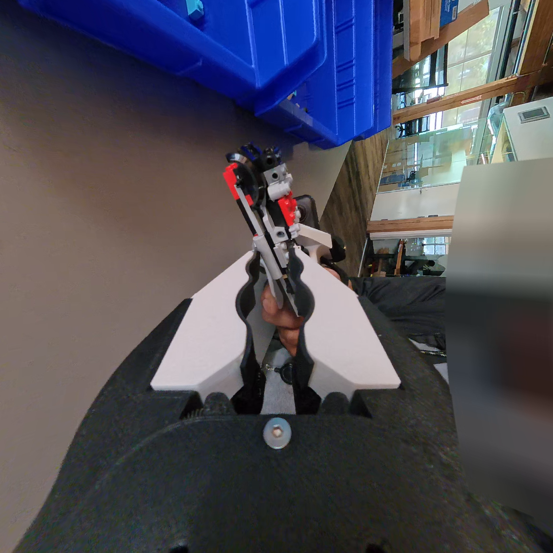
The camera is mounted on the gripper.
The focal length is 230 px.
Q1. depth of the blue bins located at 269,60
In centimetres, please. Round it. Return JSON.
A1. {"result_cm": 18}

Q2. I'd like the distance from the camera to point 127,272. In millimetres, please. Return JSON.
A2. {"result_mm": 162}

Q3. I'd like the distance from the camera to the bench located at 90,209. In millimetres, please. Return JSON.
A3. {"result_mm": 142}

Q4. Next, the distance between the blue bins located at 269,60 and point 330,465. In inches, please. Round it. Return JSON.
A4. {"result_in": 10}

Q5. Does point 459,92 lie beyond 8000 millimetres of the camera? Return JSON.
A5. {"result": false}

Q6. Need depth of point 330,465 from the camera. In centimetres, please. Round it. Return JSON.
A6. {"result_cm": 5}

